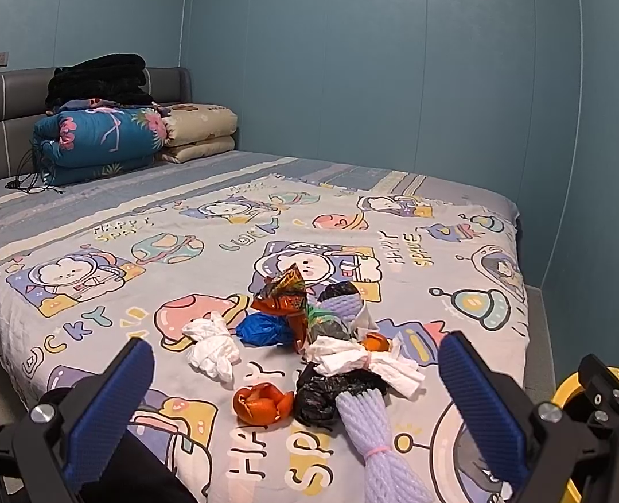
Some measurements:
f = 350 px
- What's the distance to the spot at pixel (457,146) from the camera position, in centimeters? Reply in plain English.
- The estimated depth of the spot at pixel (457,146) from the camera is 168 cm.
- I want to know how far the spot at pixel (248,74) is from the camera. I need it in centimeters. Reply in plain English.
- The spot at pixel (248,74) appears at a camera distance of 213 cm.
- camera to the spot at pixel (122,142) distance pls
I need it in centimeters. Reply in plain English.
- Judging by eye, the spot at pixel (122,142) is 142 cm from the camera.
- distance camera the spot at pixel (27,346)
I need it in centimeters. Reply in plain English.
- From where the picture was taken, the spot at pixel (27,346) is about 40 cm away.
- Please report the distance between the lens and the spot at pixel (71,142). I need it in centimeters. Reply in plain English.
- Looking through the camera, the spot at pixel (71,142) is about 119 cm away.
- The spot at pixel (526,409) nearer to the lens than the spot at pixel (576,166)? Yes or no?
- Yes.
